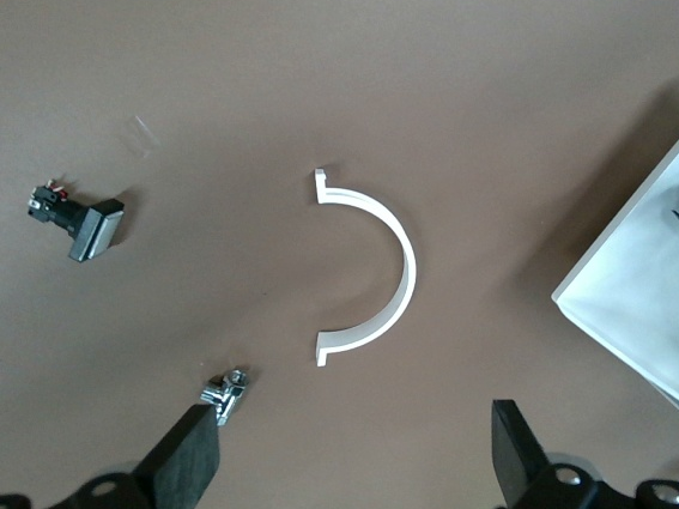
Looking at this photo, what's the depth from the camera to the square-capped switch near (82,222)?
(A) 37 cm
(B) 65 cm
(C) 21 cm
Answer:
A
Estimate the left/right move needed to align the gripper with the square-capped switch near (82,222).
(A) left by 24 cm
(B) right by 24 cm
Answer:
A
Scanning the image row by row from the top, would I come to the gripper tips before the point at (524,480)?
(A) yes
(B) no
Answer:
A
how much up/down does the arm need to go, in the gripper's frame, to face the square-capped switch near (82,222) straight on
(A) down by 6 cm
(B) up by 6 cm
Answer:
B
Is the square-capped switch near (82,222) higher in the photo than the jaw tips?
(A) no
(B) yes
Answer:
B
